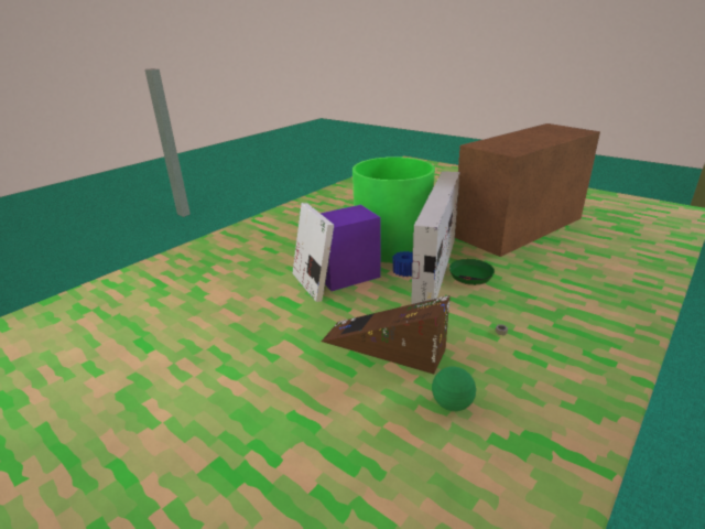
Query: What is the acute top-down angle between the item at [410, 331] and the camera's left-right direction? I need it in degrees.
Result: 26
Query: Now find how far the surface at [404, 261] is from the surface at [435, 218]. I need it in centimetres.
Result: 12.8
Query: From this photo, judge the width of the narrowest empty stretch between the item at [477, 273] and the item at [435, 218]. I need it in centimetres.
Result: 0.6
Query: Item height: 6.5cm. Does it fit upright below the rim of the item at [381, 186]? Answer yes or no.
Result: yes
